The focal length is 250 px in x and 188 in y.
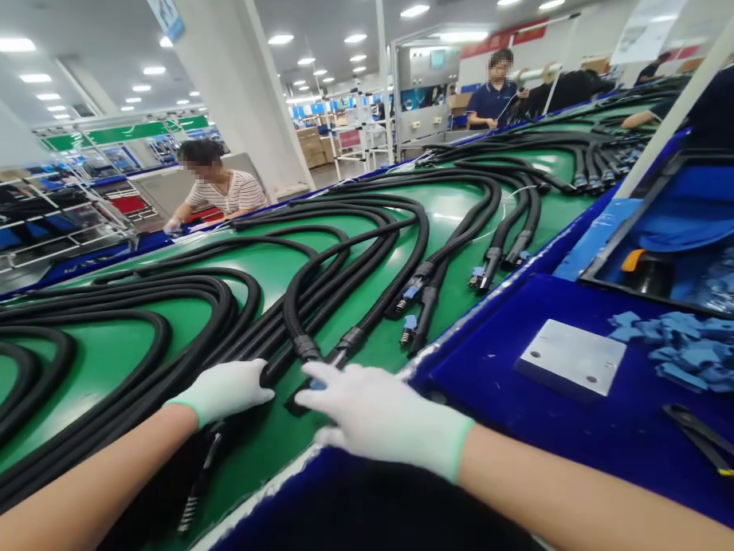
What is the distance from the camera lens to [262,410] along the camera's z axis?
399 mm

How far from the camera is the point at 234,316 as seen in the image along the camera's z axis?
2.001 feet

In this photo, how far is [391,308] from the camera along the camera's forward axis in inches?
22.18

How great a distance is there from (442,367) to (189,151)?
66.53 inches

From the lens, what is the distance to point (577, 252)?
746 mm

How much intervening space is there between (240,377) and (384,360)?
249 mm

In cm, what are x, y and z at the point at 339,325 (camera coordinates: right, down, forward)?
(-6.2, 14.6, 55.5)

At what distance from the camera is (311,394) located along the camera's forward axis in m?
0.310

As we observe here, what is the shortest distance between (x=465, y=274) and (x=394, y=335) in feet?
1.042

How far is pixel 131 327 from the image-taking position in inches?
26.05

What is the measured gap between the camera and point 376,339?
51.9 cm

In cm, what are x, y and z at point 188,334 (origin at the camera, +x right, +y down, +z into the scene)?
(-45.2, 19.6, 59.1)

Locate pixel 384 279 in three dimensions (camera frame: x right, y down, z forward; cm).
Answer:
(4.7, 1.7, 73.7)

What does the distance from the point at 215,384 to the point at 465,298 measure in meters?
0.539

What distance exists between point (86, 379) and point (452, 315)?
2.834 ft

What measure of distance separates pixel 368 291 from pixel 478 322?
0.920 feet

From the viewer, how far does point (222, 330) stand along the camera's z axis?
554 mm

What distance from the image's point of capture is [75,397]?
47.7cm
